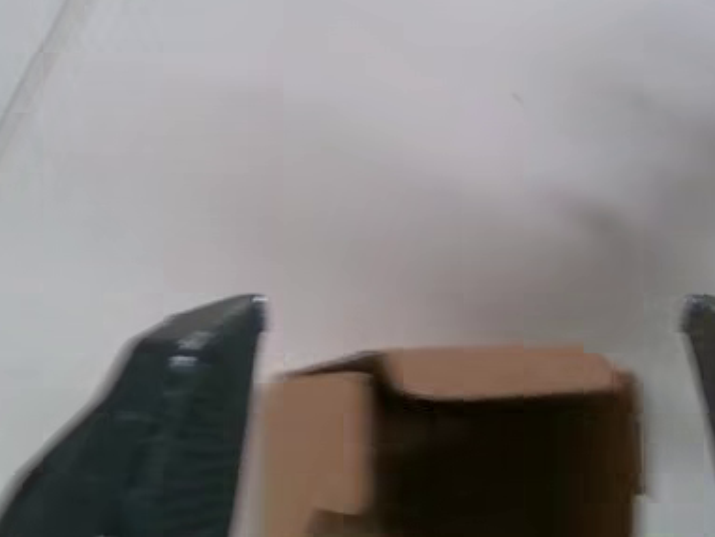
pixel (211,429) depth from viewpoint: 7.5cm
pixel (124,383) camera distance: 7.0cm
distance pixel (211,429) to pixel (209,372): 0.6cm
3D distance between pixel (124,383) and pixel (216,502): 1.7cm
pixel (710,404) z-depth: 9.3cm
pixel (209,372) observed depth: 7.6cm
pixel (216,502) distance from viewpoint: 7.8cm
